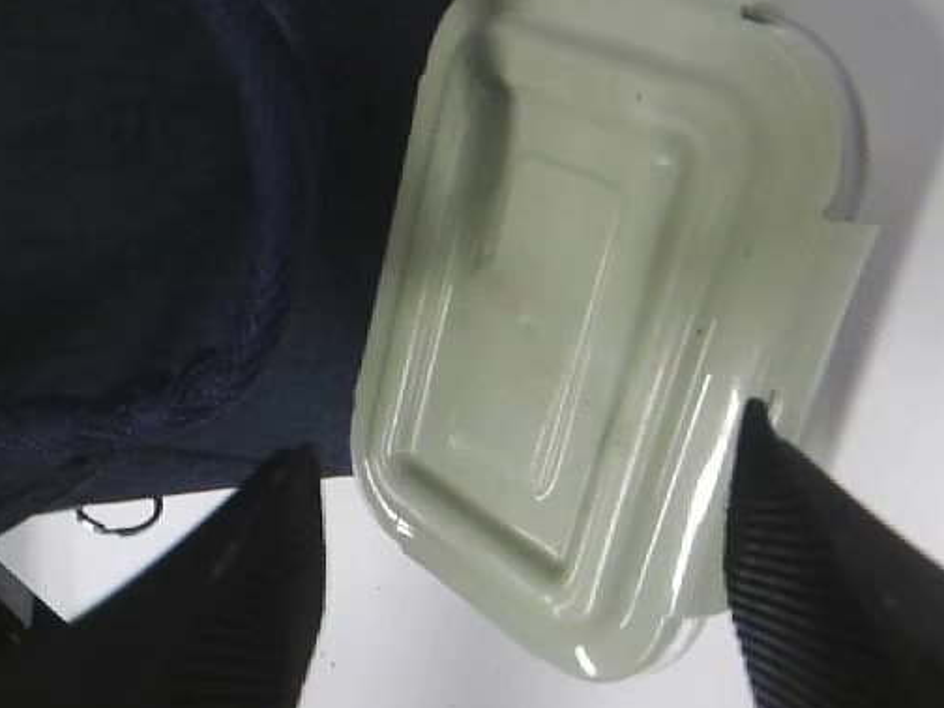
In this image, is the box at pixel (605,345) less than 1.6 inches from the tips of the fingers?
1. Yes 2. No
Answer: 2
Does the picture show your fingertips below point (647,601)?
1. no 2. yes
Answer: 1
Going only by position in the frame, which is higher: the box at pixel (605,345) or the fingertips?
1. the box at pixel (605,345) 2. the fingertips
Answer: 1
